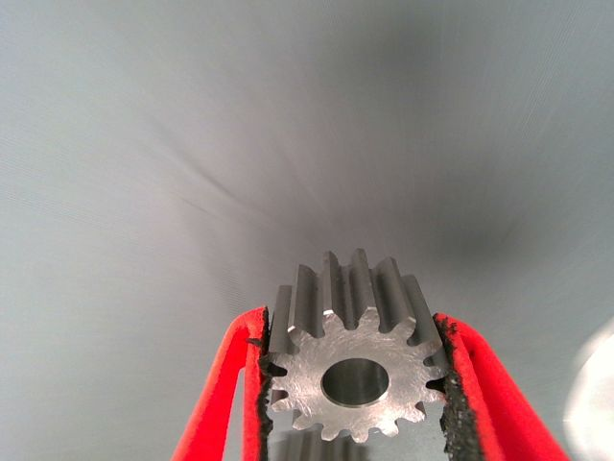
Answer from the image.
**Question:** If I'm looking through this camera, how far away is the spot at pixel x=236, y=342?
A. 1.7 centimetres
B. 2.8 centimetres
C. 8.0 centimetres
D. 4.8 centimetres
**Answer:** C

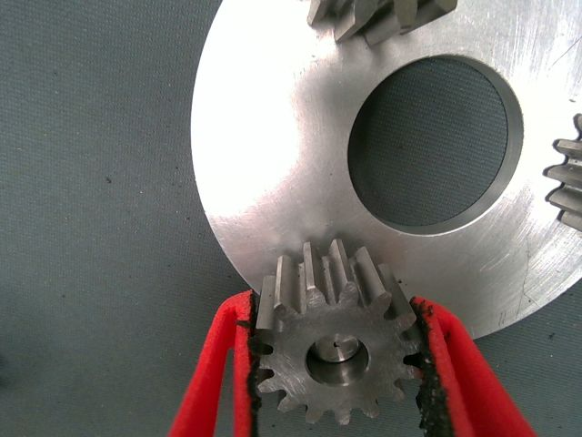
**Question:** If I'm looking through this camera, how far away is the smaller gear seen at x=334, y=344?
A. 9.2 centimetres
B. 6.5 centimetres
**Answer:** A

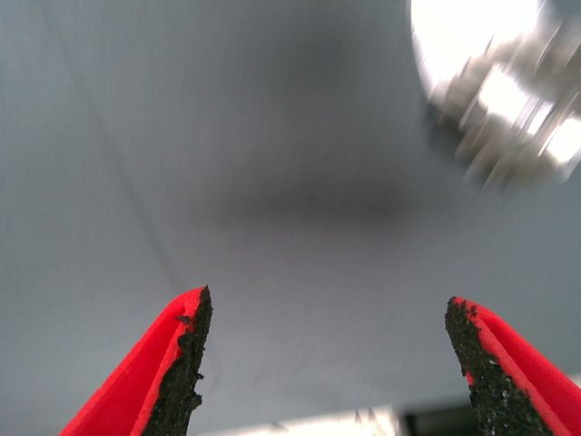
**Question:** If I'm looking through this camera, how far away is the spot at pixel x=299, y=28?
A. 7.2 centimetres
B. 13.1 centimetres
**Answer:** B

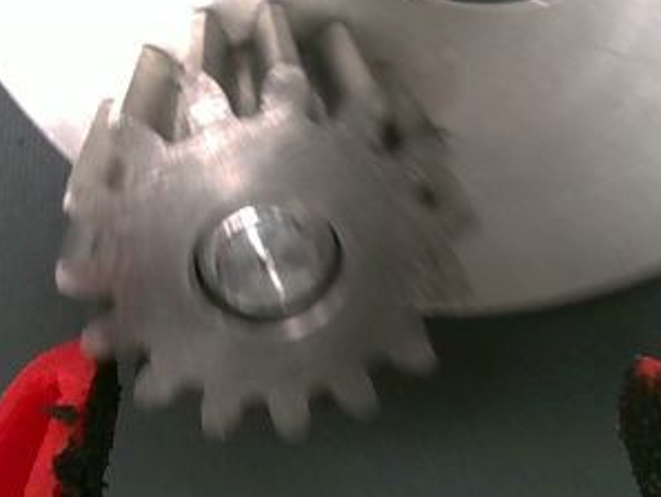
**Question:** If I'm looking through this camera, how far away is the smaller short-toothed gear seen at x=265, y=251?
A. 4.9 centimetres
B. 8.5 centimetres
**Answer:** B

